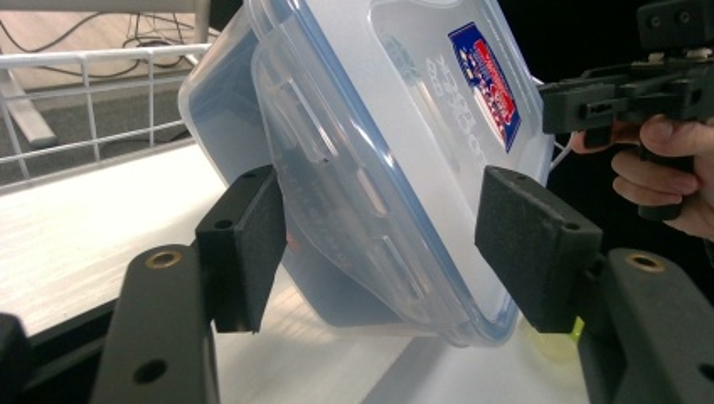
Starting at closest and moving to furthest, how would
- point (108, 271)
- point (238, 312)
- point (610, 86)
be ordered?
1. point (238, 312)
2. point (610, 86)
3. point (108, 271)

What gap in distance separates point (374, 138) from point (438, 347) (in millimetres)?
354

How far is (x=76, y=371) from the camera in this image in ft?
0.209

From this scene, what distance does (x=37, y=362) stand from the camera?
6.3cm

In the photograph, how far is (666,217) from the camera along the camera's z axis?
0.241 metres

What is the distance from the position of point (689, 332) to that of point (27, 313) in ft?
1.280

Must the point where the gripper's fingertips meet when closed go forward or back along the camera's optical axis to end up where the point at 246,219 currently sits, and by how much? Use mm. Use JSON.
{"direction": "back", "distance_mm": 30}

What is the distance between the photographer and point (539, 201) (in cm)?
8.6

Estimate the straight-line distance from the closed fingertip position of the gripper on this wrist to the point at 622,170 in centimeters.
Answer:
21.7

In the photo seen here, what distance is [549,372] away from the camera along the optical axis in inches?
16.69

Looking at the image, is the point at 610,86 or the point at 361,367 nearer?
the point at 610,86

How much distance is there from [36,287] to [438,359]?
1.228 ft

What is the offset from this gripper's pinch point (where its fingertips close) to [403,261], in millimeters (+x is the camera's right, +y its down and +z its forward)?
(6, 18, 14)

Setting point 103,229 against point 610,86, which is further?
point 103,229

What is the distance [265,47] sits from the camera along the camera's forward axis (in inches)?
3.96

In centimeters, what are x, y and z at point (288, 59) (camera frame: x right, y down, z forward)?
(-1.9, -3.9, 9.9)

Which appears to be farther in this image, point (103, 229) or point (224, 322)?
point (103, 229)

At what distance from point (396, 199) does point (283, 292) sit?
0.275m

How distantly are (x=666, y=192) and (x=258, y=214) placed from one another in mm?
260

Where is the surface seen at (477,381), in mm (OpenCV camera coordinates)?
(127, 189, 383)

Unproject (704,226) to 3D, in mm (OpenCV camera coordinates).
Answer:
(224, 15, 234)

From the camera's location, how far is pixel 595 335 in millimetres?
72

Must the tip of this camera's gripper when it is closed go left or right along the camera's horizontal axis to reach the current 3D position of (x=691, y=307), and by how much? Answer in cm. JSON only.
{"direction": "right", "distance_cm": 4.5}

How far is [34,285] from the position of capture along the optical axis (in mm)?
301

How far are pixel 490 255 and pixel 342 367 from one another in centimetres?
26.3

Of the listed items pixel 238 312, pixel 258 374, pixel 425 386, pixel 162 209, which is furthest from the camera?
pixel 162 209

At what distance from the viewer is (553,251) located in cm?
7.9
